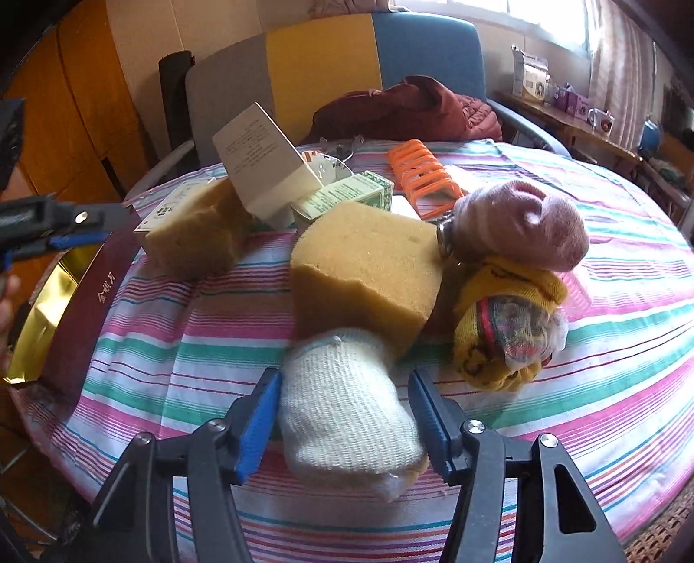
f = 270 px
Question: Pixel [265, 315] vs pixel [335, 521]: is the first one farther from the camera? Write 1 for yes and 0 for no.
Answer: 1

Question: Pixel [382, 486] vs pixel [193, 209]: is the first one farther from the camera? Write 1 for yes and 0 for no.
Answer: 0

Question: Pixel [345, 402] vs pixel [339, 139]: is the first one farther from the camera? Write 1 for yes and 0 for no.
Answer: 0

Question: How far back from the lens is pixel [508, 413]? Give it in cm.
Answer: 11.2 cm.

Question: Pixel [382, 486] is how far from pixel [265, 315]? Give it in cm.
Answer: 13.2 cm.

